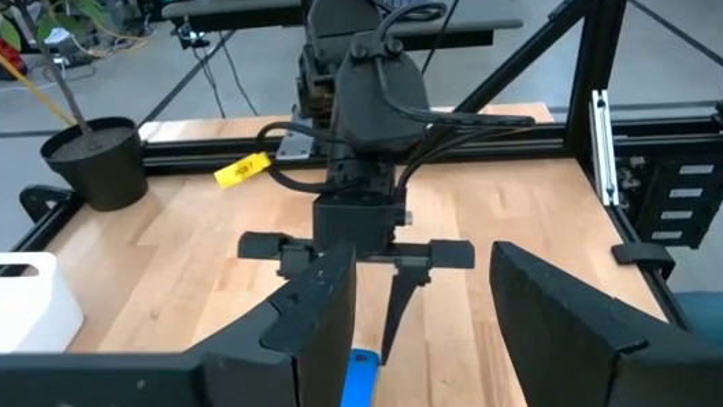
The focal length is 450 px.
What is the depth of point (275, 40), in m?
3.801
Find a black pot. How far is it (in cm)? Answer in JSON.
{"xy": [91, 158], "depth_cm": 57.3}
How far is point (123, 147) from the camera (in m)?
0.604
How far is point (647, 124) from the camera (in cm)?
67.9
